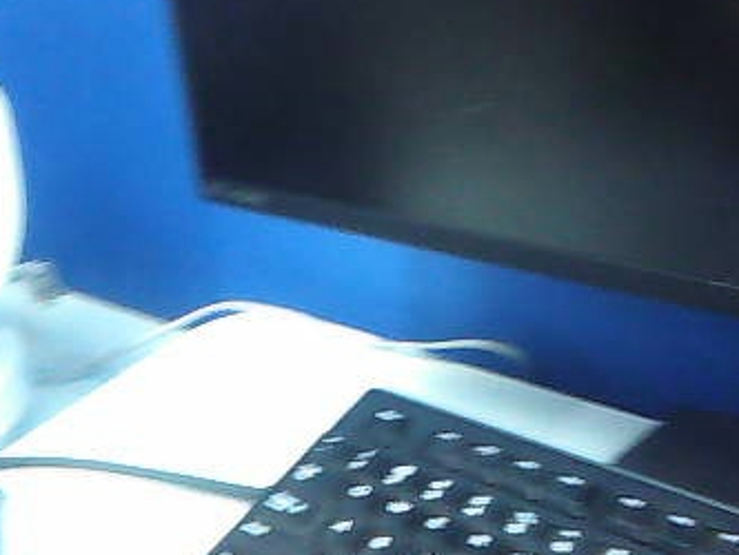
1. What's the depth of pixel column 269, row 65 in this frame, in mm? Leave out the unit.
394
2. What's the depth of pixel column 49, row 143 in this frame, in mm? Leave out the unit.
716
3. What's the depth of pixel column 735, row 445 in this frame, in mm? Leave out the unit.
463
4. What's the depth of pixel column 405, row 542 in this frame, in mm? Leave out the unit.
393
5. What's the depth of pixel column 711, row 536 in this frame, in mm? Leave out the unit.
379
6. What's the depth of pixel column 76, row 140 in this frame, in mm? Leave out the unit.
699
